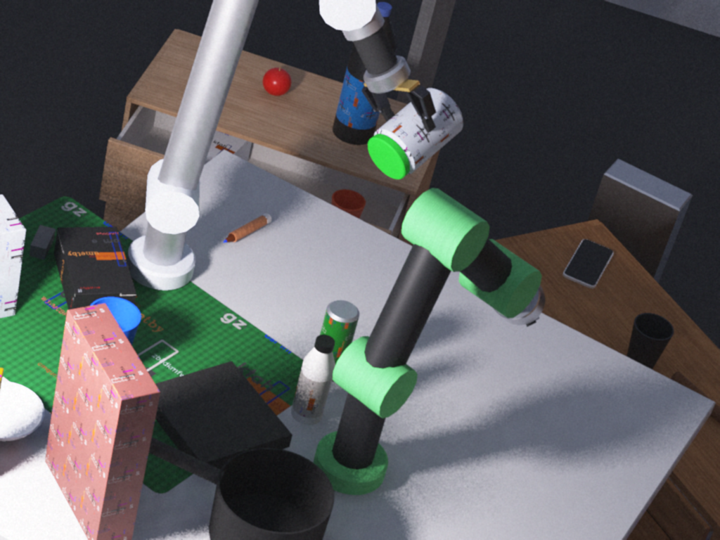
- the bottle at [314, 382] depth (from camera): 302 cm
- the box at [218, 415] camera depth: 301 cm
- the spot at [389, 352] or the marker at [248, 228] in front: the spot at [389, 352]
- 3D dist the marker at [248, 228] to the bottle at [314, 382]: 47 cm
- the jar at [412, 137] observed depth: 309 cm
